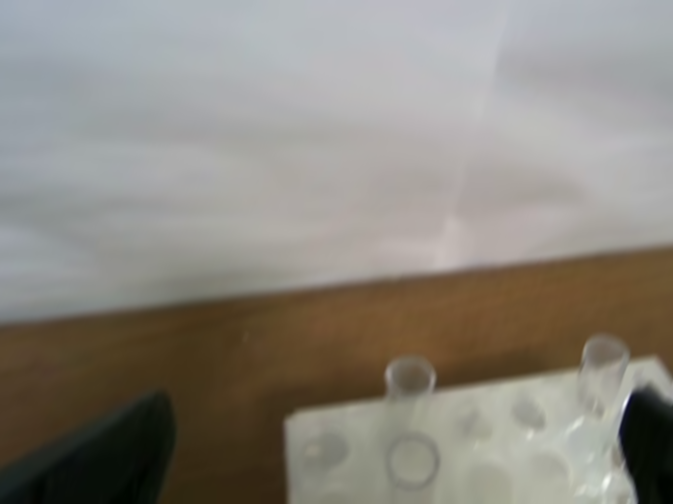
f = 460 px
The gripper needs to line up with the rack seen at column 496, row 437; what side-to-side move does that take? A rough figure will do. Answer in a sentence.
My estimate is 0.04 meters right.
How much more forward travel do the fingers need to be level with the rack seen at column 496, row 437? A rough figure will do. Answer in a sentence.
I'd say 0.07 meters.
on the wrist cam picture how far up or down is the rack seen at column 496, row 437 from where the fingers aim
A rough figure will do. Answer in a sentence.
The rack seen at column 496, row 437 is 0.08 meters down.
